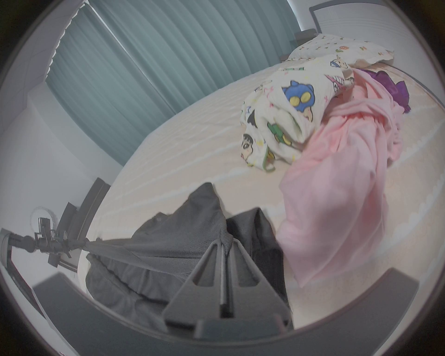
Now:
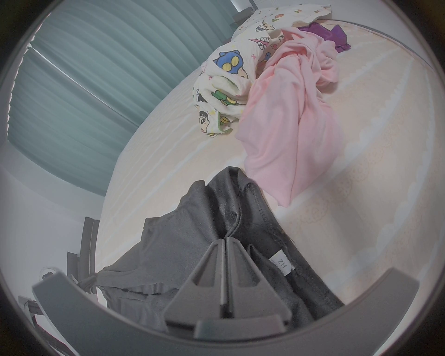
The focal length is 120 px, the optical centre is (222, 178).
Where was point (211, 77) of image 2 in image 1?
[273, 106]
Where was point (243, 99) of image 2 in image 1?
[301, 144]
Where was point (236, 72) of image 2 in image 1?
[302, 110]
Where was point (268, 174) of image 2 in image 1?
[300, 253]
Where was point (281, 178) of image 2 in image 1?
[311, 262]
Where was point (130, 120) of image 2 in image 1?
[169, 105]
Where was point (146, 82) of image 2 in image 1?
[195, 74]
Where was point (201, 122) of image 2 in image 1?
[243, 146]
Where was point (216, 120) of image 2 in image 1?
[262, 154]
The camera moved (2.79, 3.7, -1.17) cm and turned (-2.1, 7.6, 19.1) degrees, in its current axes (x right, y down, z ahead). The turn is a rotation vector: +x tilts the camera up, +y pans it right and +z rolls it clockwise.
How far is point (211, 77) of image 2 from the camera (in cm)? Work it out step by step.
In image 1: (273, 106)
Lens distortion: too large to triangulate
Estimated depth ≈ 13.8 cm
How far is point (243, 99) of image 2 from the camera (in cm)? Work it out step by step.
In image 1: (301, 144)
Lens distortion: too large to triangulate
Estimated depth ≈ 14.6 cm
